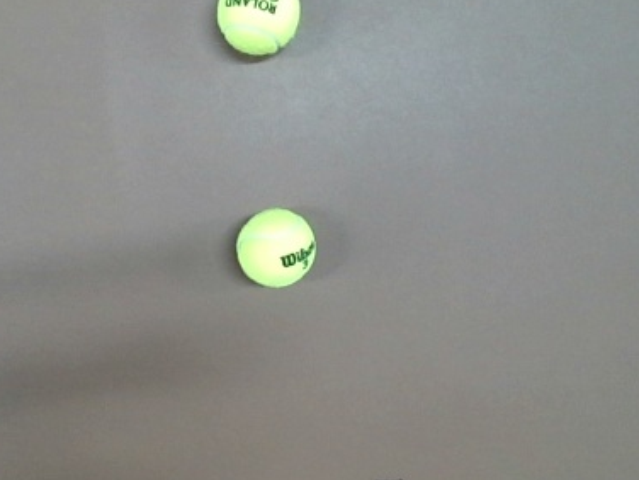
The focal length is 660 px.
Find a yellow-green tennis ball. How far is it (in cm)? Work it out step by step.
Pixel: (260, 4)
Edge pixels: (218, 11), (299, 11)
Size in the image = 299 - 218 = 81 px
Actual size ≈ 6.5 cm
Distance = focal length × actual size / size in the image = 660 × 6.5 / 81 = 53.0 cm
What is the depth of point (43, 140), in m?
0.60
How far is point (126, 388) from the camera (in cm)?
63.5
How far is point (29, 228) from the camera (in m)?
0.61
